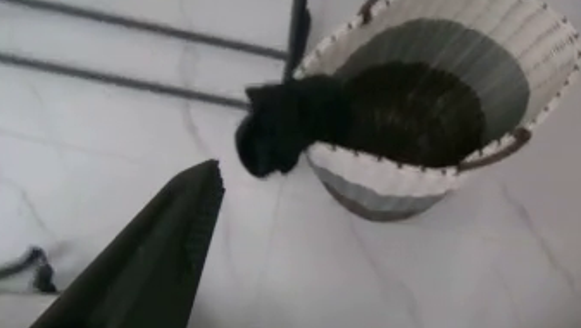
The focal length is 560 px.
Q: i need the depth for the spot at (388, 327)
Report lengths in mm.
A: I'd say 1168mm.
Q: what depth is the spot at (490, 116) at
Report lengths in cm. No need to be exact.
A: I'd estimate 114cm.
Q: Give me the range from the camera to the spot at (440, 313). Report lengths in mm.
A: Depth: 1182mm.
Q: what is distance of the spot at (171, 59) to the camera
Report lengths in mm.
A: 1323mm or so.
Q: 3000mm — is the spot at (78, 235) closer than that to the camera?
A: Yes.
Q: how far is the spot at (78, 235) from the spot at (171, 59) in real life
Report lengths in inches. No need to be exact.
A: It's about 17in.
